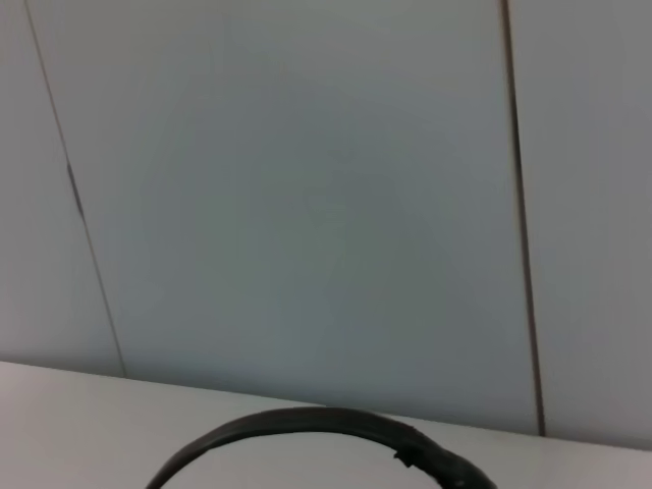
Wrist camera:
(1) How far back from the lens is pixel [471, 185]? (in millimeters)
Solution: Approximately 378 millimeters.
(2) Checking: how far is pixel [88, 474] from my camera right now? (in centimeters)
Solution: 43.5 centimeters, roughly.
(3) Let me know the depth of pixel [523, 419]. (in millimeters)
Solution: 410 millimeters or so.
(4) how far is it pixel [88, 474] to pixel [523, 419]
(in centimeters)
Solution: Roughly 30.1 centimeters in a straight line.
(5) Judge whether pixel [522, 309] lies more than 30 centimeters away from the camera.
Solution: yes
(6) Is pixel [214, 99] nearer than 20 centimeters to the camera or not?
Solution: no
